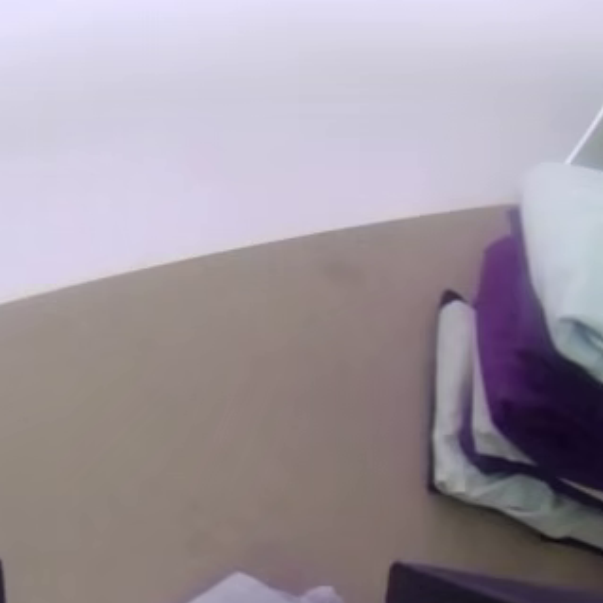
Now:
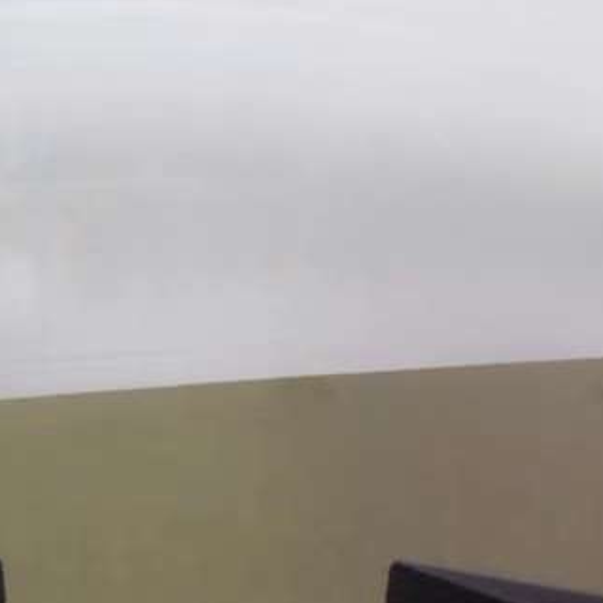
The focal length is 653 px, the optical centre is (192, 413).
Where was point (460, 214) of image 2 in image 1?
[116, 102]
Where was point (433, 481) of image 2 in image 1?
[105, 404]
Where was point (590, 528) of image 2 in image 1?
[330, 425]
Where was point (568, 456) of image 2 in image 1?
[291, 346]
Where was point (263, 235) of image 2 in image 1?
out of view
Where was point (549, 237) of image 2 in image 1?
[244, 107]
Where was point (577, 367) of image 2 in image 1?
[302, 244]
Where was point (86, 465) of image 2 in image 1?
out of view
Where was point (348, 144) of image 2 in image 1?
out of view
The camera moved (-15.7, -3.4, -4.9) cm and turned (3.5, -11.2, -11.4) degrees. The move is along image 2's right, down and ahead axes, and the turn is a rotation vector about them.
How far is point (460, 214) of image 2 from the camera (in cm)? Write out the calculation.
In image 1: (116, 102)
Lens distortion: too large to triangulate
Depth by eye ≈ 52.0 cm
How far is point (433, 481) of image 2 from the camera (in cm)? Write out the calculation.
In image 1: (105, 404)
Lens distortion: too large to triangulate
Depth by eye ≈ 46.7 cm
